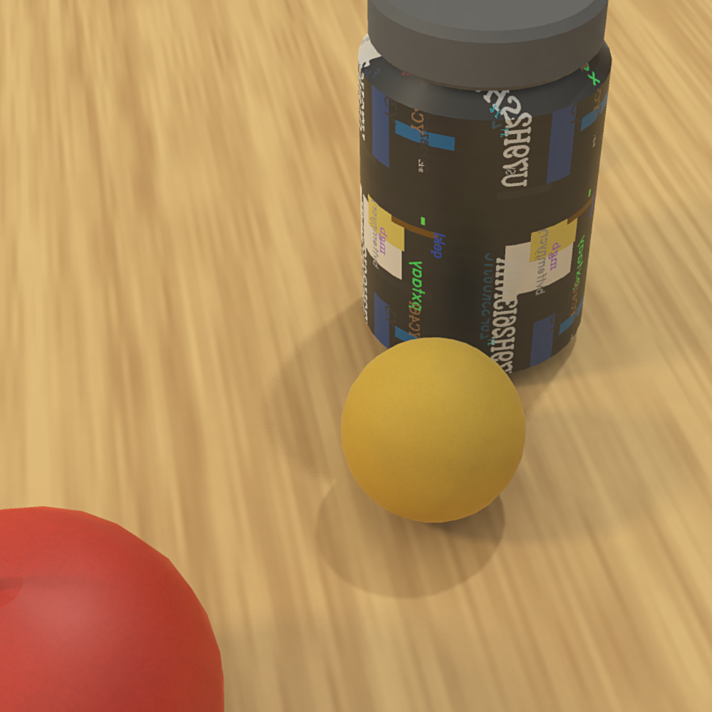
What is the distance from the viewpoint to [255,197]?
43.2 centimetres

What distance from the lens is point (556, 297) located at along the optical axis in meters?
0.348

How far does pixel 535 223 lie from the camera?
327 mm

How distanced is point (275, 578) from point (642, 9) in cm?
31.0

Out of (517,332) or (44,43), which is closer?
(517,332)

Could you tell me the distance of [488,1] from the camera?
306mm

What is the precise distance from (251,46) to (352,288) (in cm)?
15.3

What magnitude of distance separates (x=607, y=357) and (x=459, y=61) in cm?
10.7

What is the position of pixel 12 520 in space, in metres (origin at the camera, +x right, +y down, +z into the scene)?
(-0.062, 0.030, 0.243)

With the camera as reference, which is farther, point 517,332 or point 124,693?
point 517,332

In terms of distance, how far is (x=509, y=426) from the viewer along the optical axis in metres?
0.304

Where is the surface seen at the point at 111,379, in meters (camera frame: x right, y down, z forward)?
(-0.067, 0.006, 0.367)

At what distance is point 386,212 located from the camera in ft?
1.102

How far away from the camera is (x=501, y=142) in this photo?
0.309 m

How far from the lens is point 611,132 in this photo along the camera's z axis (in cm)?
45.7

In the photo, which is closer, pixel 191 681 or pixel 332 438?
pixel 191 681

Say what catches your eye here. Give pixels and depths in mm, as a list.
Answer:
- ball (433, 430): 297 mm

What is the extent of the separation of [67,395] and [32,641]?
0.487 feet
